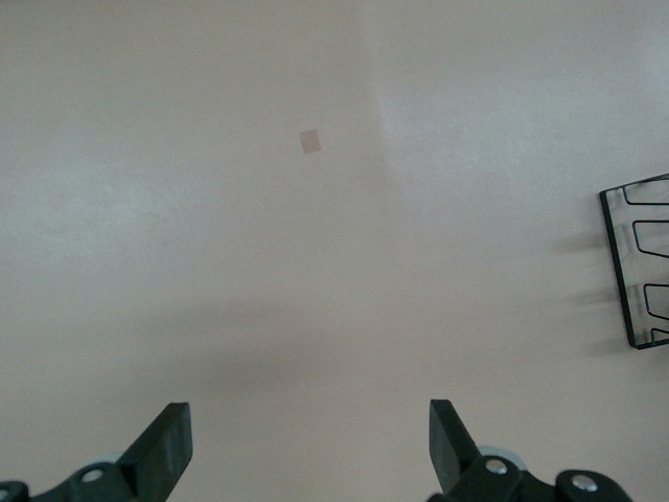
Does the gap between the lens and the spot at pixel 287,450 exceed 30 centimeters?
Yes
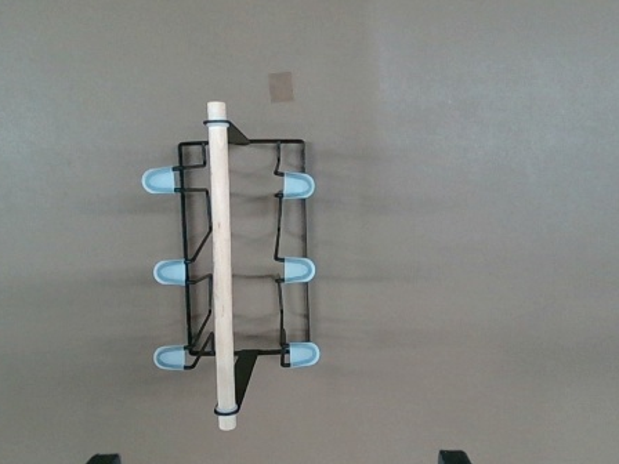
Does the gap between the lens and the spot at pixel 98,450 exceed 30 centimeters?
Yes
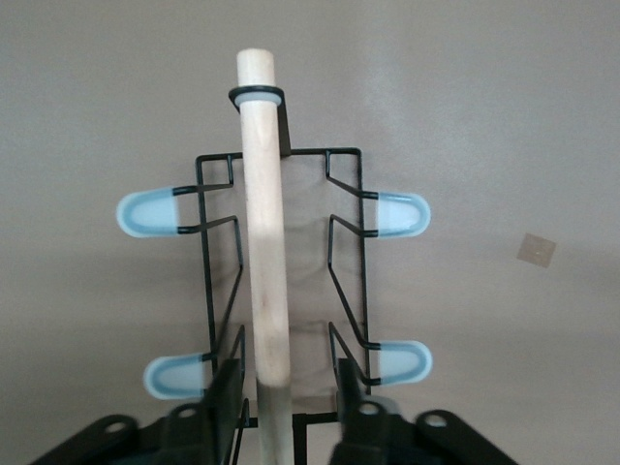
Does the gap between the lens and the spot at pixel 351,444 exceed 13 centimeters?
No
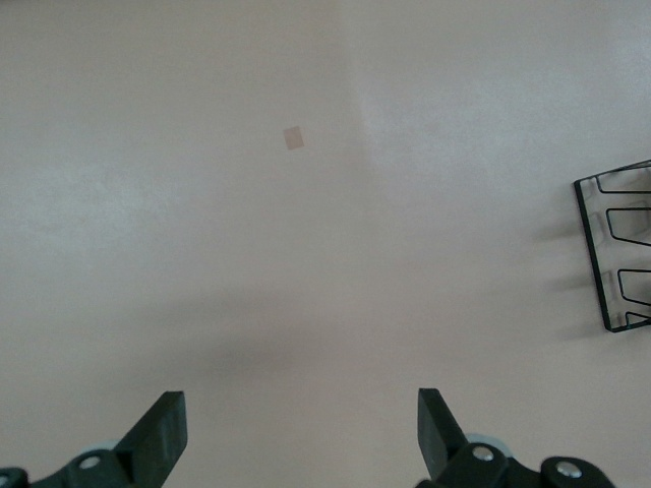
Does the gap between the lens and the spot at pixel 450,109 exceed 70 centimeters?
No
